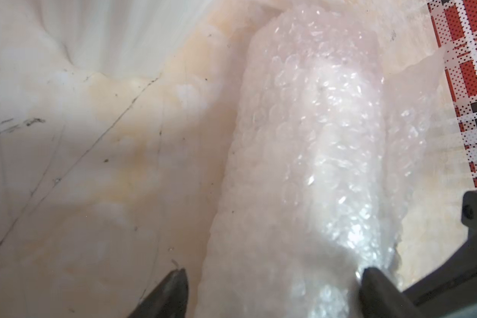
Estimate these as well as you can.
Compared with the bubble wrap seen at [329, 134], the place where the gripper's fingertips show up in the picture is lower.
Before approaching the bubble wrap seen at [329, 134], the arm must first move 1.0 inches right and 1.4 inches up.
